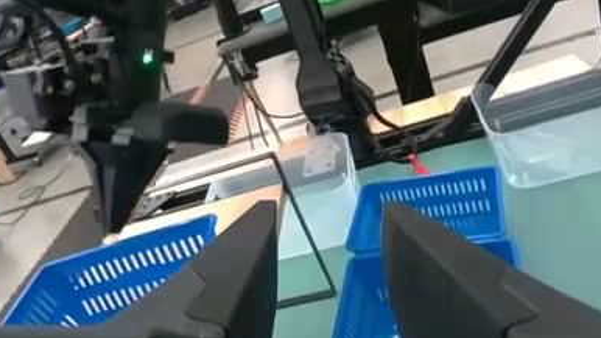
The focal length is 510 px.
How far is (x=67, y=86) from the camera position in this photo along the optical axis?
33.1cm

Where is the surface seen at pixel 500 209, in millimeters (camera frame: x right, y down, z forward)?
(190, 38, 490)

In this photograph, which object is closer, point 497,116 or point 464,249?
point 464,249

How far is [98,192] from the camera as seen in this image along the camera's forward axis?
15.09 inches

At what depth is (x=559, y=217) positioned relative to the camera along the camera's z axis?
1.725 feet

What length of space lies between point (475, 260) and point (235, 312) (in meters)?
0.037

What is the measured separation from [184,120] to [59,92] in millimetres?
85

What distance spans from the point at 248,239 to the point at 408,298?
30 mm

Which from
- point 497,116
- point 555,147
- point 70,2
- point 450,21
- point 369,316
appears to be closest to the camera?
point 70,2

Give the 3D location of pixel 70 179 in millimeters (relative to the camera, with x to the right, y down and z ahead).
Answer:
(-1636, 76, 3539)

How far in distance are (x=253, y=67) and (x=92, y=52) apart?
79.0 cm

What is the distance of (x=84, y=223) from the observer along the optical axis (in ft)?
9.421

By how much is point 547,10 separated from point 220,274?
657 millimetres

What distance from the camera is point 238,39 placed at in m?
1.096

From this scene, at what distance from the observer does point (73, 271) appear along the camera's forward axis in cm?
38.7

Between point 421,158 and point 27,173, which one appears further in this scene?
point 27,173

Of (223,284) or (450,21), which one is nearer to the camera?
(223,284)

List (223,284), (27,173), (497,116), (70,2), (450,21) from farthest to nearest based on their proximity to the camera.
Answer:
(27,173)
(450,21)
(497,116)
(70,2)
(223,284)

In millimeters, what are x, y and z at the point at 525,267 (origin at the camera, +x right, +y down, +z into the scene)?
(213, 92, 492)

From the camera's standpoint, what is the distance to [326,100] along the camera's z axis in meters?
0.666

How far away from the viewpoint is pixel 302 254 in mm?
623

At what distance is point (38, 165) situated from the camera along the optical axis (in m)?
4.066

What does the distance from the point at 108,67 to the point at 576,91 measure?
23.43 inches
